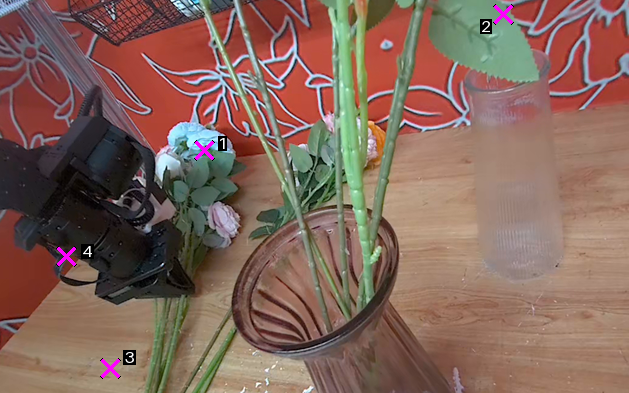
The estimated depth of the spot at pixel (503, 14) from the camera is 17.9 cm.
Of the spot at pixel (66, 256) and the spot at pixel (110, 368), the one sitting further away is the spot at pixel (110, 368).
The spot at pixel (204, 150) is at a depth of 73.2 cm.
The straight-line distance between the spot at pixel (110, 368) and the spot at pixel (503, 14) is 59.9 cm.
